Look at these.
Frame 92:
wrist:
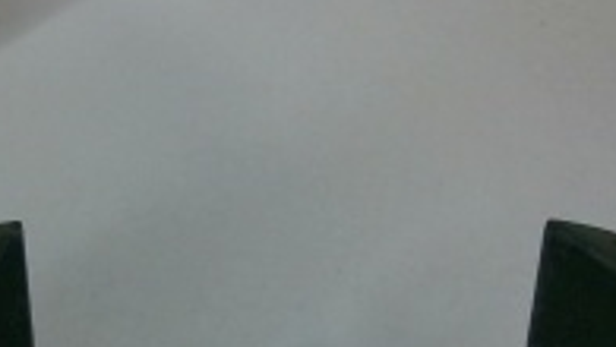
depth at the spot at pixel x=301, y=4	217 millimeters
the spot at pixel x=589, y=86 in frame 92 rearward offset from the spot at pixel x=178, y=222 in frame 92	27 millimeters
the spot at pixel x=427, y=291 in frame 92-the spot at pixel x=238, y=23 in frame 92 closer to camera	the spot at pixel x=427, y=291 in frame 92
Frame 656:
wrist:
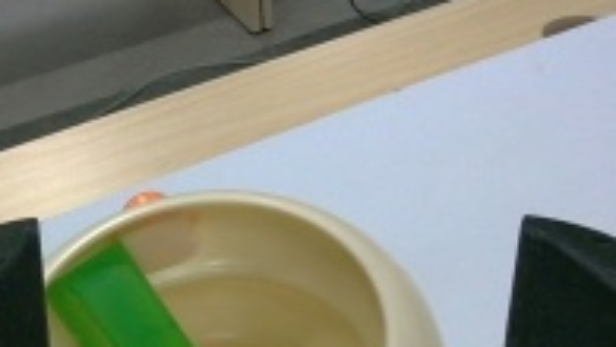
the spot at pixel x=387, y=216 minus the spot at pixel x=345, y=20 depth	-1564 millimeters
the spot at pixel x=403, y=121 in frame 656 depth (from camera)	366 millimeters
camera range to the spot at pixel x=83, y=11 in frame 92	218 millimeters
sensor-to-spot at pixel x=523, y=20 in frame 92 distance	210 millimeters
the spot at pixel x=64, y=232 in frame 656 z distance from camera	306 millimeters
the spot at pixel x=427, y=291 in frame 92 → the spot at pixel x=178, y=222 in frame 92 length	60 millimeters
